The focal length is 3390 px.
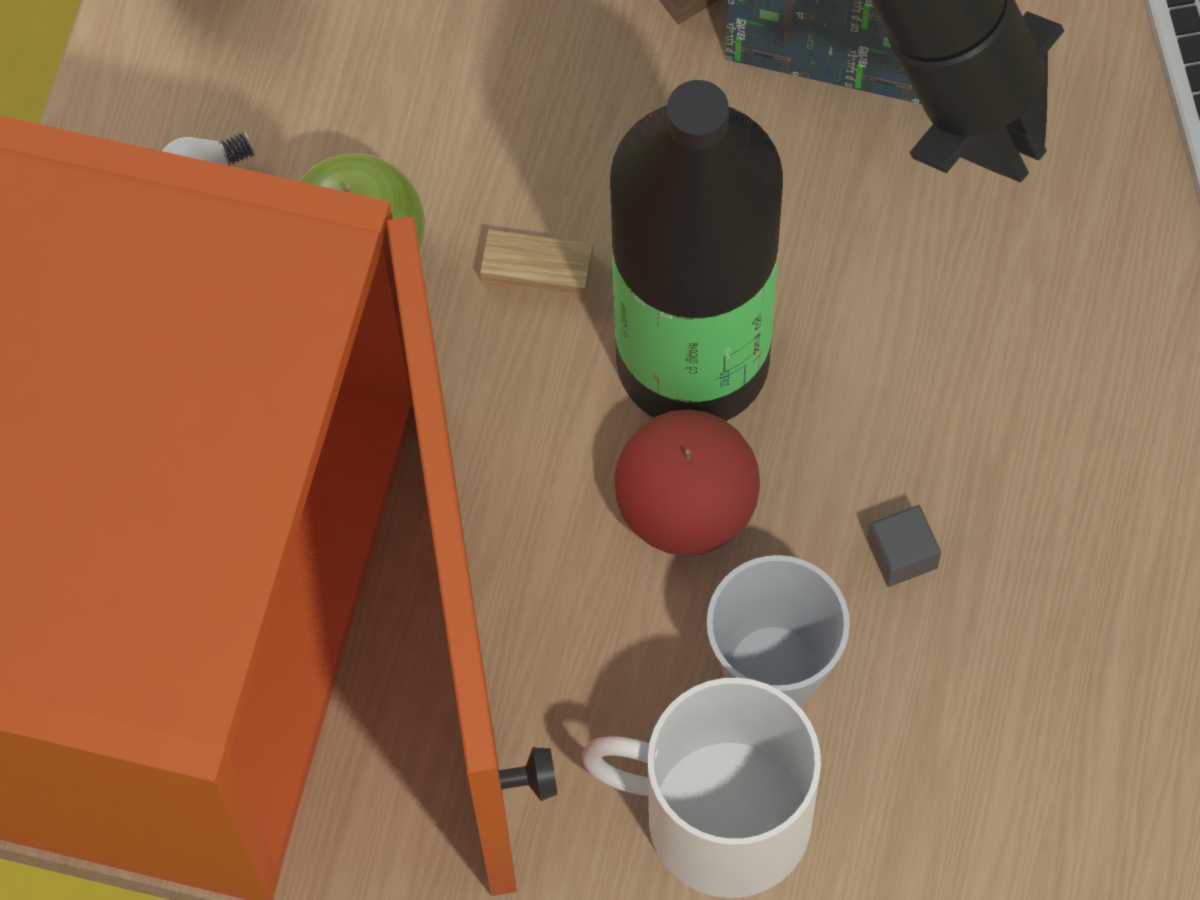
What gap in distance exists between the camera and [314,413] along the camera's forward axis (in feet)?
5.46

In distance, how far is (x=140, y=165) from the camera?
1714 millimetres

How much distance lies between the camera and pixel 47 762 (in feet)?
5.39

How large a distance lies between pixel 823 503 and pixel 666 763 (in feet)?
0.61

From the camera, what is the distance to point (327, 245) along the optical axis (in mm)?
1697

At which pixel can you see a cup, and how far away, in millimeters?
[779,625], 1869 millimeters

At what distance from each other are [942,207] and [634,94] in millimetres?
194

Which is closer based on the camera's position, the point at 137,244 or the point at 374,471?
the point at 137,244

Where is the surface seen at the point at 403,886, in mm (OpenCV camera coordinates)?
(-106, 235, 1827)

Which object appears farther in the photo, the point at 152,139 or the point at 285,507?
the point at 152,139

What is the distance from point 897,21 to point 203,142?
53.6cm

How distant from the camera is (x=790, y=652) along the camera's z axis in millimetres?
1867

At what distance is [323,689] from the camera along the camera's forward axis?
6.068ft

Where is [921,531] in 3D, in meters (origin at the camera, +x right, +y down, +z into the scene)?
(0.177, 0.045, 1.863)

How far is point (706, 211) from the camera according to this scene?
5.531ft

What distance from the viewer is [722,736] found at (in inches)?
72.29

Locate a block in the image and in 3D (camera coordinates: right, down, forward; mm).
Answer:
[903,545], at (167, 52, 1860)

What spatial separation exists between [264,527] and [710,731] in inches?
12.13

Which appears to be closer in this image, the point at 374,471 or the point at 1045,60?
the point at 1045,60
